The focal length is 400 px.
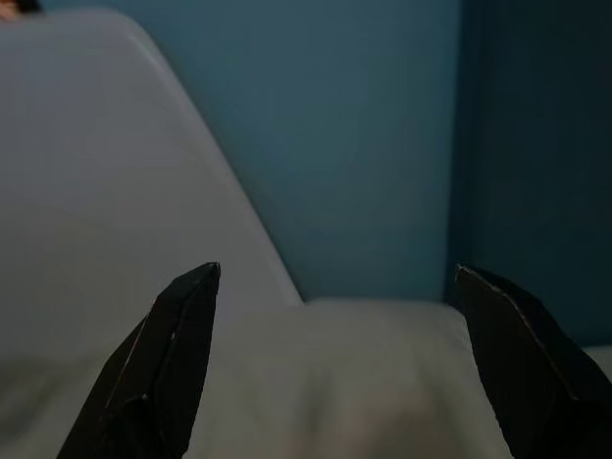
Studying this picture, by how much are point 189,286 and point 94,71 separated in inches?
14.07

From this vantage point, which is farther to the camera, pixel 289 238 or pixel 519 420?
pixel 289 238

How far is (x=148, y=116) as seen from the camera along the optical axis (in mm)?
373

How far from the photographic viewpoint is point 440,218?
0.46 meters

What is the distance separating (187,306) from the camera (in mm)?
85

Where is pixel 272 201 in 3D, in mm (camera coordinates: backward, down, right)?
(-456, -32, -39)

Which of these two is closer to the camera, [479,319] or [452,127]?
[479,319]

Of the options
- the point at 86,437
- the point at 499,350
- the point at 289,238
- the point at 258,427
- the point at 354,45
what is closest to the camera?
the point at 86,437

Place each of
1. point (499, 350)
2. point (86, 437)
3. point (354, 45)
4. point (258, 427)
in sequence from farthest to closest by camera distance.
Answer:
point (354, 45) > point (258, 427) > point (499, 350) > point (86, 437)

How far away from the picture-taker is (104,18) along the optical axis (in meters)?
0.36

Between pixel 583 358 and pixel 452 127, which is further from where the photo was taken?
pixel 452 127

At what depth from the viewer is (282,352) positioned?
34.4 cm

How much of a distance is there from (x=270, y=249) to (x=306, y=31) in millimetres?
232

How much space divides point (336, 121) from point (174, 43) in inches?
6.90

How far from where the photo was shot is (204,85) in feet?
1.30

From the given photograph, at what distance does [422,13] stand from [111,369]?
388 mm

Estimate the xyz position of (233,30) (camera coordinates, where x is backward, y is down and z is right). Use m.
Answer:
(-0.372, -0.188, -0.068)

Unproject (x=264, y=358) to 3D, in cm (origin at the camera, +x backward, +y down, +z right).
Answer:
(-33.9, 10.9, -3.5)

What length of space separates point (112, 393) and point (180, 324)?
0.02 m

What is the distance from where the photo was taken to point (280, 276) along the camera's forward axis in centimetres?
44.7

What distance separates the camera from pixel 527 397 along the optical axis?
7.7 centimetres

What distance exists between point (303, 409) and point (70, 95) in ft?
1.12

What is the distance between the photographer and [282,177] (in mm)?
442
